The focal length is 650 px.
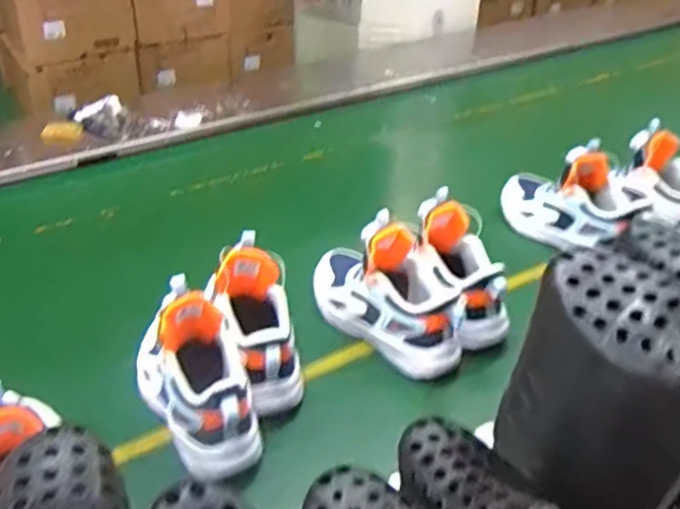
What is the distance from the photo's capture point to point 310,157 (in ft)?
3.823

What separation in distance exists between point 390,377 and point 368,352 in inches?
1.52

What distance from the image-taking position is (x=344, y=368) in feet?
2.416

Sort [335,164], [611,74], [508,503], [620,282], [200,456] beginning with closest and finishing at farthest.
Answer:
[508,503], [620,282], [200,456], [335,164], [611,74]

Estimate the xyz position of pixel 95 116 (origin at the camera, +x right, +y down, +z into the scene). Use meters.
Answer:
(-0.485, -0.273, 1.236)

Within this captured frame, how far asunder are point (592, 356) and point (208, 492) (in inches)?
10.71

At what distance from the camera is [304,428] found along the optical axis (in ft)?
2.221

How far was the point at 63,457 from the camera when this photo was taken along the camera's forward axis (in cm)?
33.8

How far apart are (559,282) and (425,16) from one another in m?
1.409

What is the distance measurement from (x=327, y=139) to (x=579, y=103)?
656 millimetres

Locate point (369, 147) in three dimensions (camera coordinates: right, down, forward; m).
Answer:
(0.055, -0.209, 1.258)

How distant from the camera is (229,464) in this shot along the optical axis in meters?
0.579

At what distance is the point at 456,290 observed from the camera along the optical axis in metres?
0.700

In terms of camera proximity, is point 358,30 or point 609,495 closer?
point 609,495

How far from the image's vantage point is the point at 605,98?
5.022 feet

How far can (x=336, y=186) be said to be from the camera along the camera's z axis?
1.193 meters

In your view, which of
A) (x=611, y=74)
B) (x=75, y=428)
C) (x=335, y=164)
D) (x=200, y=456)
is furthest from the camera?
(x=611, y=74)

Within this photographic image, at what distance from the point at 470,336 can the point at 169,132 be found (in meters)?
0.724

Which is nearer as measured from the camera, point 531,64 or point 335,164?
point 335,164

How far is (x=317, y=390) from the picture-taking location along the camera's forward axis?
71.1 centimetres

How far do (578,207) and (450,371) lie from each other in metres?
0.308

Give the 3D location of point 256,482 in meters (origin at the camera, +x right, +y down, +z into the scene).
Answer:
(-0.078, 0.207, 0.618)

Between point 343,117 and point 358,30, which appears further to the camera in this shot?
point 358,30
